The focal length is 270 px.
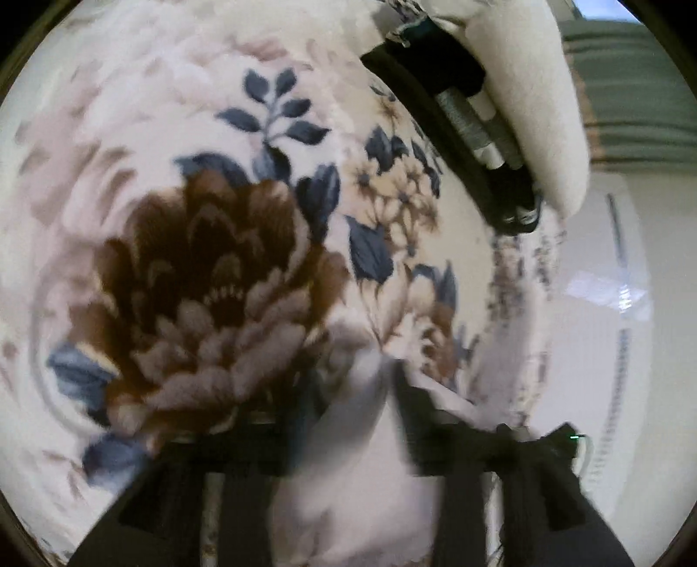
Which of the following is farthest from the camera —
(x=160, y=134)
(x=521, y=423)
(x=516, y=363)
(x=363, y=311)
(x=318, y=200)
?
(x=521, y=423)

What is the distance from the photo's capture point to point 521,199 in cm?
24.0

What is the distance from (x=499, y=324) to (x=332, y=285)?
29.1 cm

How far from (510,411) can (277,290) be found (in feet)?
1.741

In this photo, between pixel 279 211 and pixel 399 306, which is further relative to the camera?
pixel 399 306

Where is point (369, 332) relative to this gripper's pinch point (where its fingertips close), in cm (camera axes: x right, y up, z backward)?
(1.3, 1.1, -3.9)

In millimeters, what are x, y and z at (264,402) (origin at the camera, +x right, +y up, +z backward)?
(-42, -54, -122)

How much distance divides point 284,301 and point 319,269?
0.026 meters

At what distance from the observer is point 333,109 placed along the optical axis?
0.142 m

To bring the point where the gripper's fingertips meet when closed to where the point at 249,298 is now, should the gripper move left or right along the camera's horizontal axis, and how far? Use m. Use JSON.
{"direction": "left", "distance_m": 0.045}

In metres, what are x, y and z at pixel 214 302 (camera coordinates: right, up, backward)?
(-0.058, -0.003, -0.106)

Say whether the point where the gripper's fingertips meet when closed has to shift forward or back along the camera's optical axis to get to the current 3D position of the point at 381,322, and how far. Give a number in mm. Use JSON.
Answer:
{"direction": "forward", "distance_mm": 46}

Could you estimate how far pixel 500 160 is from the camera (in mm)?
207

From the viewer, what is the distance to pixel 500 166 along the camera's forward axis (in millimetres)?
217

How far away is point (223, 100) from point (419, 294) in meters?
0.186

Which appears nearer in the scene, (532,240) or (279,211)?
(279,211)

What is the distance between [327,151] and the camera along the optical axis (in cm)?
14.1

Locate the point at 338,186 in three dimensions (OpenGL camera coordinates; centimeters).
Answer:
(-0.6, 6.3, -14.8)

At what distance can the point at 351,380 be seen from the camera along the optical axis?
0.494 ft

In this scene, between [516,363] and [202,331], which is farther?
[516,363]

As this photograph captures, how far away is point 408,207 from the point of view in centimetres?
19.1

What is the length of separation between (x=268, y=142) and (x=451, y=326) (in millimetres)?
213

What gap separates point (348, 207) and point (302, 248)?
4.1cm

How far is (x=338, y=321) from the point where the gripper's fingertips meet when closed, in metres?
0.030

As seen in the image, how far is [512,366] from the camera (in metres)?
0.395

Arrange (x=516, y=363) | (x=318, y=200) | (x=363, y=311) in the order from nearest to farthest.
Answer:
(x=318, y=200) → (x=363, y=311) → (x=516, y=363)

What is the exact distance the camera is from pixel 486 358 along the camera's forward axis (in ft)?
1.014
